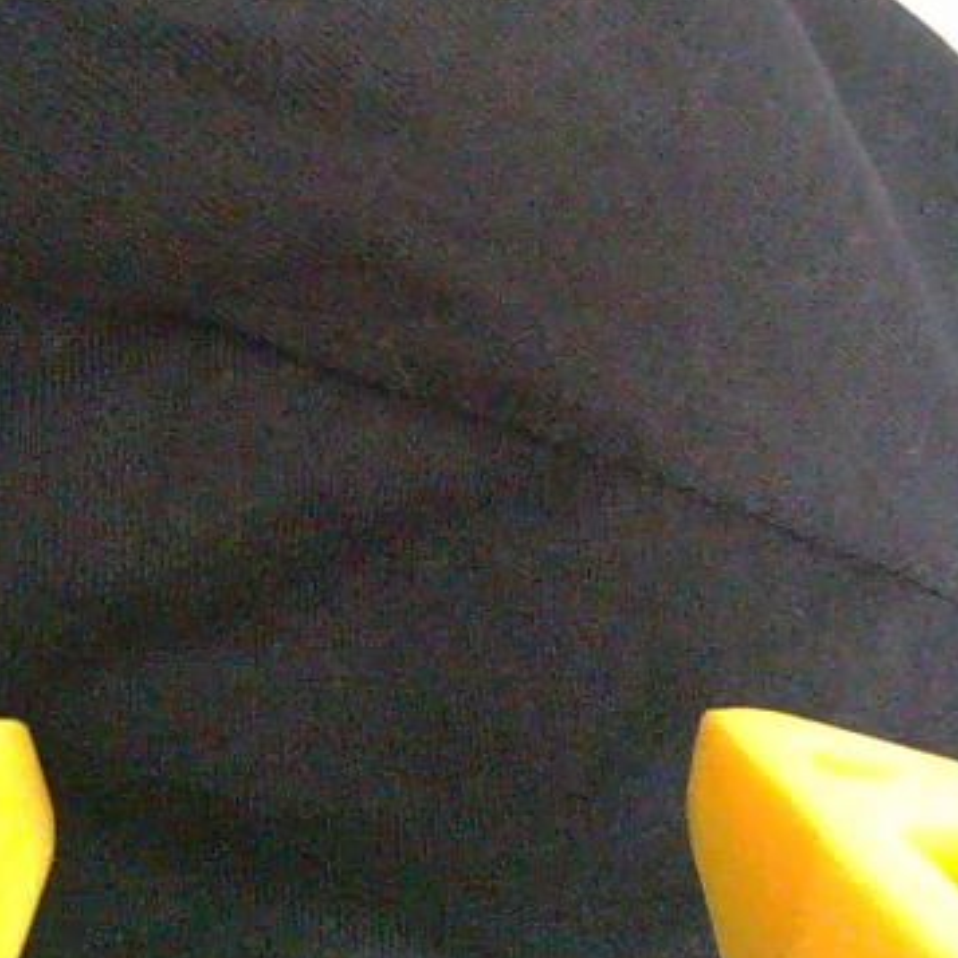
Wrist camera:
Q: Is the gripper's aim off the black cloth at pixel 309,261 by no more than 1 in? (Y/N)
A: N.
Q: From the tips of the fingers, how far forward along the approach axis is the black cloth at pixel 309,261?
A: 1.9 cm.
